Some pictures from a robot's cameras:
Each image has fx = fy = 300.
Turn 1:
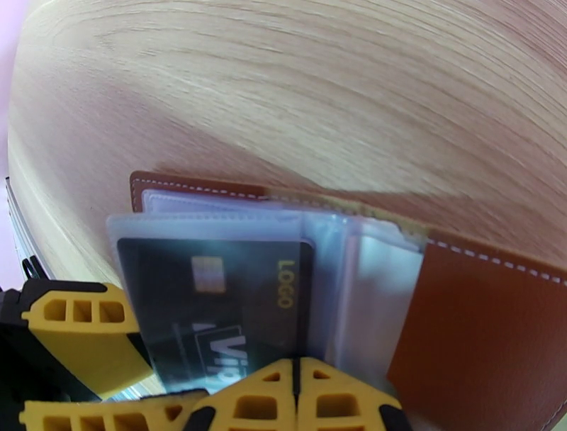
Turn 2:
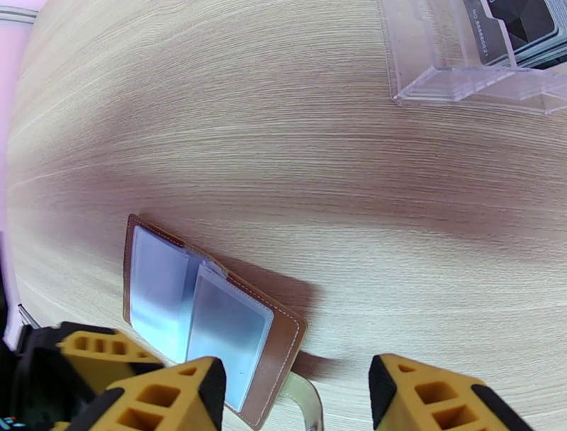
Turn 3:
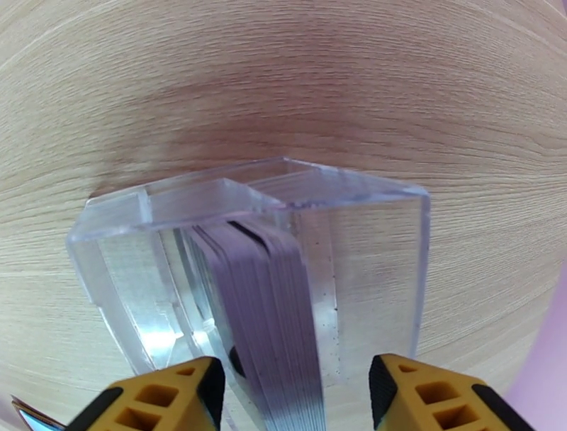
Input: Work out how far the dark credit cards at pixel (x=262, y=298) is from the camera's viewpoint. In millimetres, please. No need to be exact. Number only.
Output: 71
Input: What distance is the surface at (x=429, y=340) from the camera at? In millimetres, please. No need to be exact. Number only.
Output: 172
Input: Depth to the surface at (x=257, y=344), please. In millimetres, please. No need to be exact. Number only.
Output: 73
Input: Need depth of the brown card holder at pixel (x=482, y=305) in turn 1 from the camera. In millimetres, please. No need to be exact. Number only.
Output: 59
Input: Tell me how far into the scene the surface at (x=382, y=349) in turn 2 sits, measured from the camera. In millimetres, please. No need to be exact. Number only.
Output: 156
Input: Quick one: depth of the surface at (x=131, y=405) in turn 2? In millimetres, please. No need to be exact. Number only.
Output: 55
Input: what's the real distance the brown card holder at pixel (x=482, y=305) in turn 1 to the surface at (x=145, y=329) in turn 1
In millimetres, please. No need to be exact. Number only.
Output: 98
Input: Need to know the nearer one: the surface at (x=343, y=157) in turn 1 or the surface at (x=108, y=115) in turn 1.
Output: surface at (x=343, y=157) in turn 1
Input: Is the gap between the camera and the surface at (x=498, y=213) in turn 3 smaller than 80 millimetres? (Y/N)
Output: N
